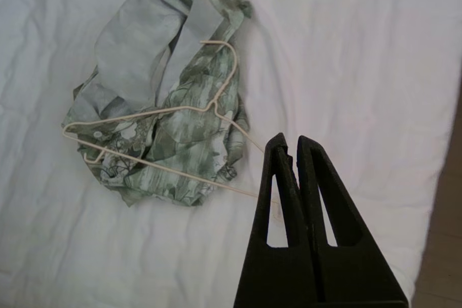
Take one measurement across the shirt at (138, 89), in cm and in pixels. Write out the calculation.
True span ~ 26.3 cm
Opposite edges: (77, 87), (239, 93)
Span in the image = sqrt((239 - 77)**2 + (93 - 87)**2) = 162 px
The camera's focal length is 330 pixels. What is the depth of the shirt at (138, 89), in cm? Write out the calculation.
Distance from the camera = focal length * true span / span in the image = 330 * 26.3 / 162 = 53.6 cm
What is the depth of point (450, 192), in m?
1.08
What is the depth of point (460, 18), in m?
0.53
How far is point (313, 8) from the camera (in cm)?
54.0
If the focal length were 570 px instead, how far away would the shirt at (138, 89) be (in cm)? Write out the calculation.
Distance from the camera = focal length * true span / span in the image = 570 * 26.3 / 162 = 92.5 cm
